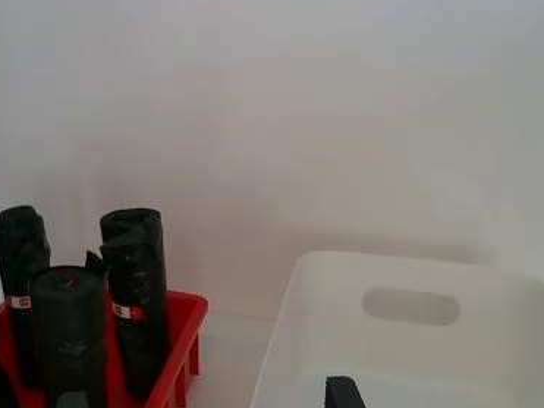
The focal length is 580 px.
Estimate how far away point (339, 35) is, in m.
0.494
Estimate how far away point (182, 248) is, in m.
0.616
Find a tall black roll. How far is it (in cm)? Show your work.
Pixel: (68, 294)
Edges: (44, 373), (104, 370)
Apparent size = sqrt((104 - 44)**2 + (373 - 370)**2) = 60 px
Actual size ~ 3.6 cm
Depth = focal length * actual size / apparent size = 580 * 3.6 / 60 = 34.8 cm
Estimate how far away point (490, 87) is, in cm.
47.4
